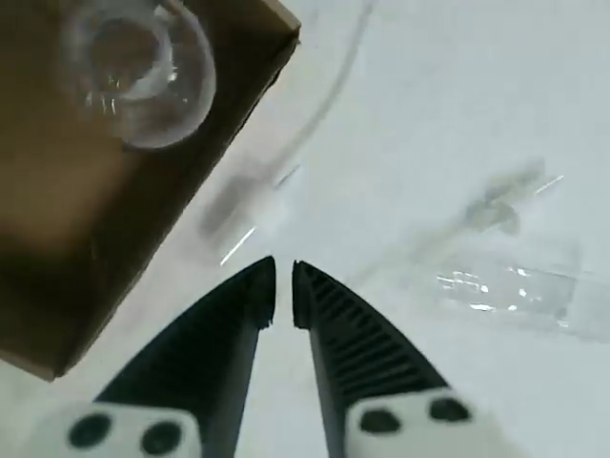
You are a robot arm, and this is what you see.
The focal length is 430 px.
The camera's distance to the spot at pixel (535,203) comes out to 25.8 cm.
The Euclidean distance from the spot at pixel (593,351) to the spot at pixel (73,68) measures 33.2 cm.
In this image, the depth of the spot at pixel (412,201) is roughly 24.0 cm.
